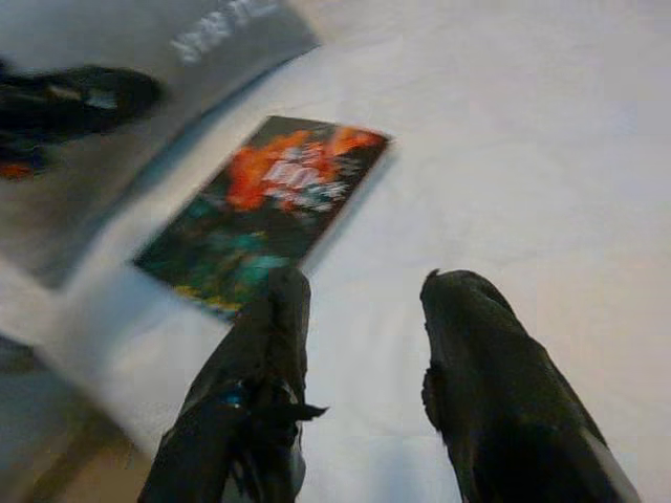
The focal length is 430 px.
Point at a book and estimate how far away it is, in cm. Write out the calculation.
Position in the image: (274, 199)
Edges: (184, 296), (344, 125)
Size in pixels = √((344 − 184)² + (296 − 125)²) = 234 px
Real size ≈ 19.8 cm
Distance from the camera = focal length × real size ÷ size in pixels = 430 × 19.8 ÷ 234 = 36.4 cm
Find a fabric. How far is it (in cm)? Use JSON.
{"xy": [525, 110], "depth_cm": 37.1}
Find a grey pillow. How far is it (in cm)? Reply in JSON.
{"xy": [203, 47], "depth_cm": 41.1}
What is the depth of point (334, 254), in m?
0.321
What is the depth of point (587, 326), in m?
0.250
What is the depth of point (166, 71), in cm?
39.2
